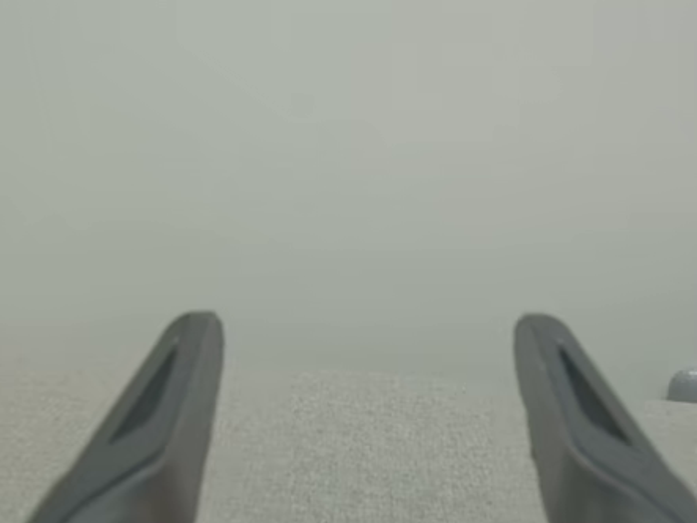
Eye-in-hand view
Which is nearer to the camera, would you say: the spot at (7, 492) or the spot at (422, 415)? the spot at (7, 492)
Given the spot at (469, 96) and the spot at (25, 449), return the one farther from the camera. the spot at (469, 96)
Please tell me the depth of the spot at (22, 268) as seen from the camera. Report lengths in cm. ~73.8 cm
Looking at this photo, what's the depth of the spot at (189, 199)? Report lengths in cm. ~68.8 cm
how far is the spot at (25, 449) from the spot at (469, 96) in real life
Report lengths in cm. ~43.0 cm
